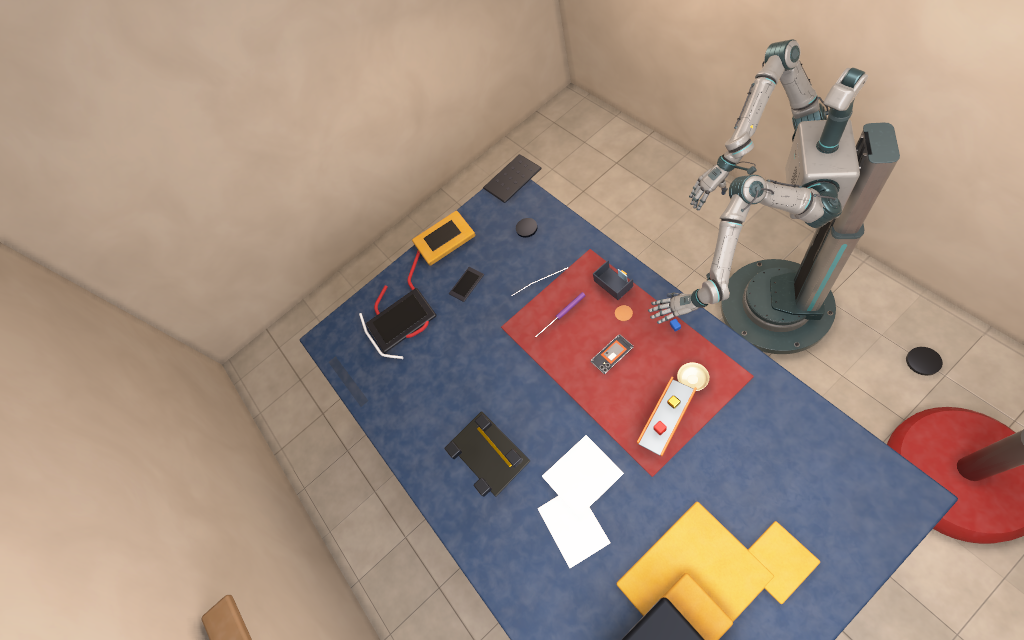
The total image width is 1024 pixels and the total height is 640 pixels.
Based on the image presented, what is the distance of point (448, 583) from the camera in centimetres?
257.0

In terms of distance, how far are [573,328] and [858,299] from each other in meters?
1.627

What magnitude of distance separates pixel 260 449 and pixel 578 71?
125.07 inches

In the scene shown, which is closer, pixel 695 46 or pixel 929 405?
pixel 929 405

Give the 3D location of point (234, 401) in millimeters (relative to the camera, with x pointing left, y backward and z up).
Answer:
(1642, -3192, -482)

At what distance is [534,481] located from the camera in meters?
1.944

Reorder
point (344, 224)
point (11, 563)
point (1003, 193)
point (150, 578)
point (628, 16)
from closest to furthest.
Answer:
point (11, 563) < point (150, 578) < point (1003, 193) < point (628, 16) < point (344, 224)

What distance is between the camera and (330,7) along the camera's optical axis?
8.400 feet

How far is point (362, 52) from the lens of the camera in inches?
110.10

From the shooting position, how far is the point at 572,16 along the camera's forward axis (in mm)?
3404

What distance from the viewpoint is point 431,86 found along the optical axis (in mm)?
3194

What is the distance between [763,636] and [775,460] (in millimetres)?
527

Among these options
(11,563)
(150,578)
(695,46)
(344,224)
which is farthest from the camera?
(344,224)

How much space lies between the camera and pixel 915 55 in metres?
1.992

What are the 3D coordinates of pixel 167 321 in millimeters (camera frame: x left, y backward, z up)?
(1938, -3035, -8)

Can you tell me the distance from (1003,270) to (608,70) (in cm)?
236.0

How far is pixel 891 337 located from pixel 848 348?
204 millimetres

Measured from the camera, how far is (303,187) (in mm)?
3063

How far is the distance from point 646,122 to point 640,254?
1.015m

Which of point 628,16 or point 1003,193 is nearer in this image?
point 1003,193

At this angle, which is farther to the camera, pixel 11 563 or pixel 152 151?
pixel 152 151

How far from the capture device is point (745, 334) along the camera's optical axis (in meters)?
2.747

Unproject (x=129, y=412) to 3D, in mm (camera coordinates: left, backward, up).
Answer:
(1533, -2162, -371)
